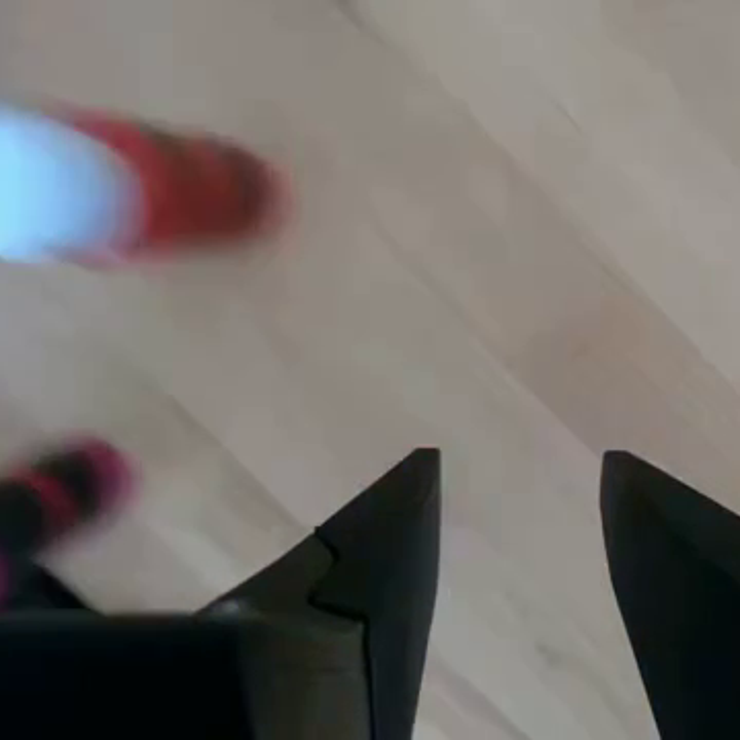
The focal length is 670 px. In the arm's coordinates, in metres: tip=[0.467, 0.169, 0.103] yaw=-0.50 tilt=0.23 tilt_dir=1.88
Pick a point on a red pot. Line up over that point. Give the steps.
Red pot: at (79, 186)
Spot straight below the gripper: (555, 354)
Offset right in the image ≈ -0.089 m
Offset up in the image ≈ 0.048 m
Image right, in the arm's axes = (cos(yaw), sin(yaw)) = (cos(-0.50), sin(-0.50)) = (0.878, -0.479)
Image up, in the arm's axes = (-sin(yaw), cos(yaw)) = (0.479, 0.878)
Move = offset right * image right + offset up * image up = -0.089 * (0.878, -0.479) + 0.048 * (0.479, 0.878) = (-0.055, 0.085) m
New position = tip + move = (0.467, 0.169) + (-0.055, 0.085) = (0.412, 0.254) m
Distance to move = sqrt((-0.055)^2 + 0.085^2) = 0.101 m
Lined up before moving (within 0.02 m)? 0.101 >= 0.02, so no
